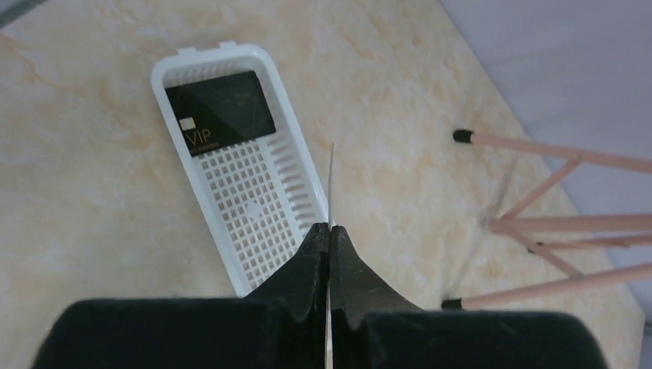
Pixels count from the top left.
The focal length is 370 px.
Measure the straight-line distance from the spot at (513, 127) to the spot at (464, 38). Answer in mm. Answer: about 167 millimeters
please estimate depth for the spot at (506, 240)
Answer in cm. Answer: about 56.2 centimeters
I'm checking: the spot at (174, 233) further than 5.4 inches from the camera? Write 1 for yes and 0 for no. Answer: 1
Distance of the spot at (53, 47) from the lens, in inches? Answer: about 10.8 inches
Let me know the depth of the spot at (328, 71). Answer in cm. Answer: about 41.2 centimeters
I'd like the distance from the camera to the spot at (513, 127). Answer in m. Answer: about 0.609 meters
